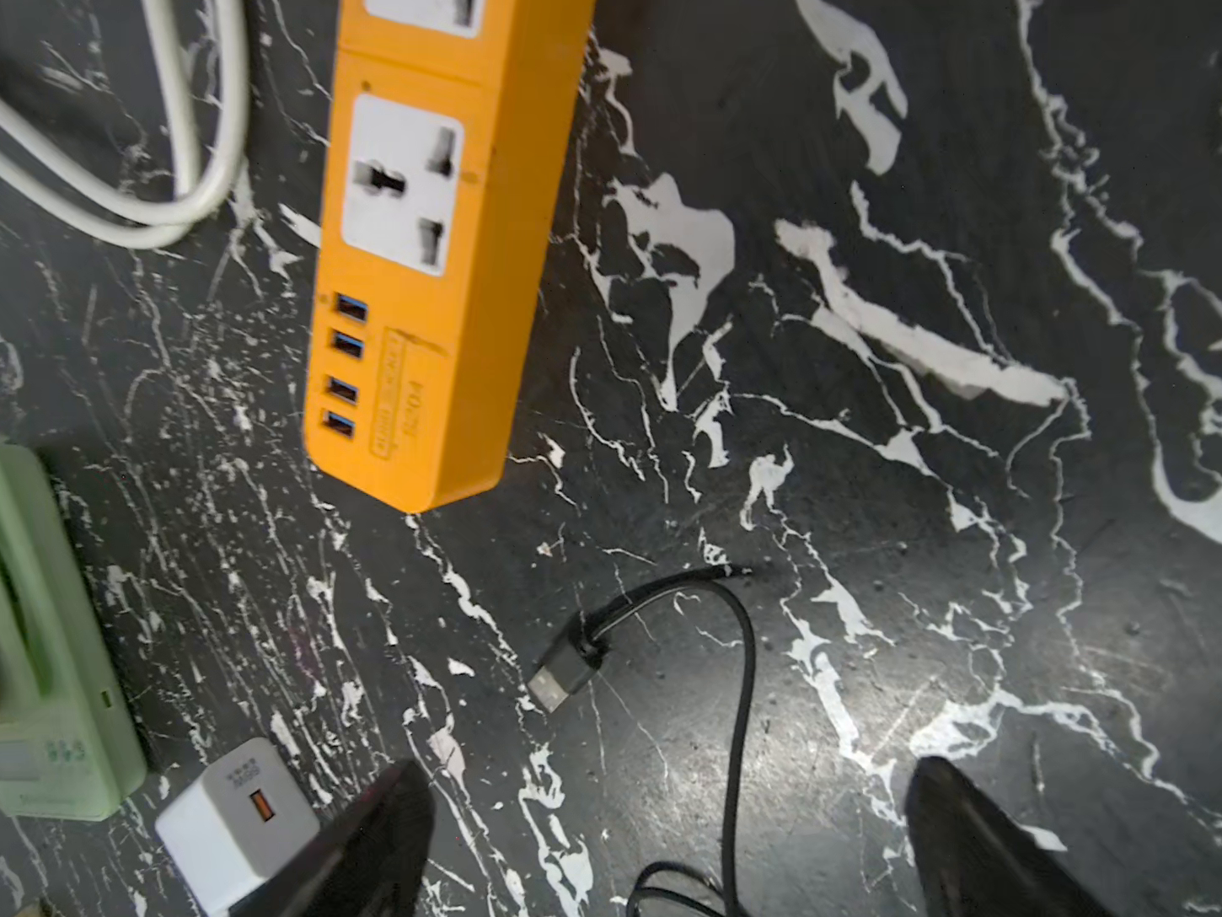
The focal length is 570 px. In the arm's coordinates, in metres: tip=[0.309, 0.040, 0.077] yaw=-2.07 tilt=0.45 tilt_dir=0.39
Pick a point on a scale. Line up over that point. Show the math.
Scale: pixel (59, 758)
Going straight down, the gripper lands at: (755, 629)
Gap right in the image ~ -0.347 m
Gap up in the image ~ -0.123 m
Image right, in the arm's axes = (cos(yaw), sin(yaw)) = (cos(-2.07), sin(-2.07)) = (-0.479, -0.878)
Image up, in the arm's axes = (-sin(yaw), cos(yaw)) = (0.878, -0.479)
Move = gap right * image right + gap up * image up = -0.347 * (-0.479, -0.878) + (-0.123) * (0.878, -0.479) = (0.058, 0.364) m
Target = tip + move = (0.309, 0.040) + (0.058, 0.364) = (0.367, 0.404) m
Length of the move = sqrt(0.058**2 + 0.364**2) = 0.369 m
Lined up before the move (within 0.02 m)? 0.369 >= 0.02, so no
